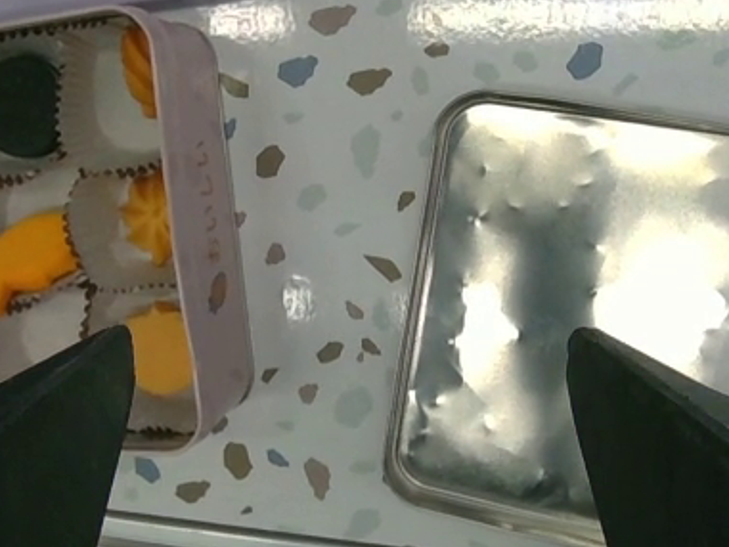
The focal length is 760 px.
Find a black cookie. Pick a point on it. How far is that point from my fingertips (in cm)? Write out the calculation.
Where the fingertips would meet: pixel (348, 347), depth ≈ 14.9 cm
Black cookie: pixel (16, 96), depth ≈ 34.1 cm
Forward = object depth - fingertip depth = 34.1 - 14.9 = 19.2 cm
Right of the fingertips ≈ -15.3 cm
Down from the fingertips ≈ -9.1 cm
Total distance = √(forward² + right² + down²) = √(19.2² + (-15.3)² + (-9.1)²) = 26.2 cm
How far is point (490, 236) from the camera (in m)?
0.322
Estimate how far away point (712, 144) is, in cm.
29.7
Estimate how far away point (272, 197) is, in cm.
34.1
